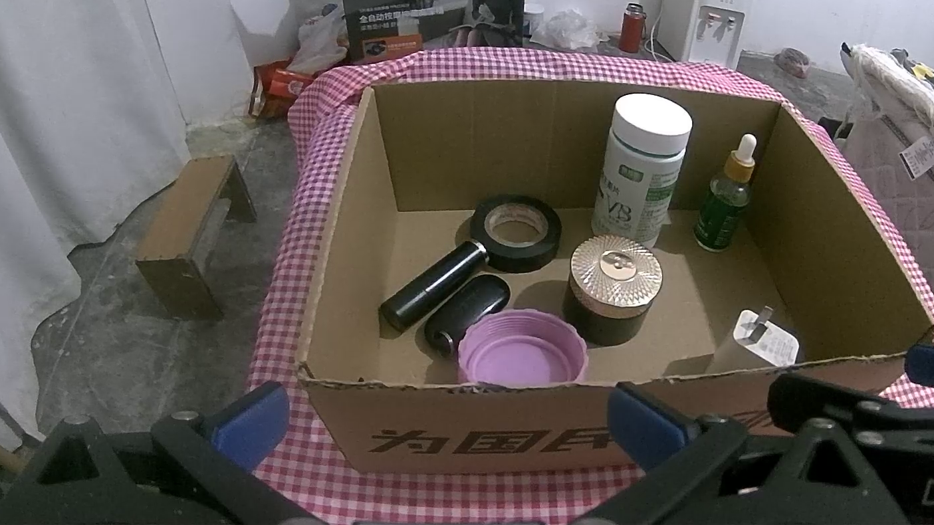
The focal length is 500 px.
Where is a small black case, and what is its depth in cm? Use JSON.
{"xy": [468, 316], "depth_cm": 30.7}
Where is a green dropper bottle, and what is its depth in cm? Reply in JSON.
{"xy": [727, 200], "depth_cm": 31.7}
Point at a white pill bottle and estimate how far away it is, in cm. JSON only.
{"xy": [644, 177], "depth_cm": 29.8}
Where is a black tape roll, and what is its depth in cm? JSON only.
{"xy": [516, 233], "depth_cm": 36.2}
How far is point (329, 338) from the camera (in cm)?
20.7
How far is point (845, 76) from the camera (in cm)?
158.9
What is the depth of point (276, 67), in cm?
138.3
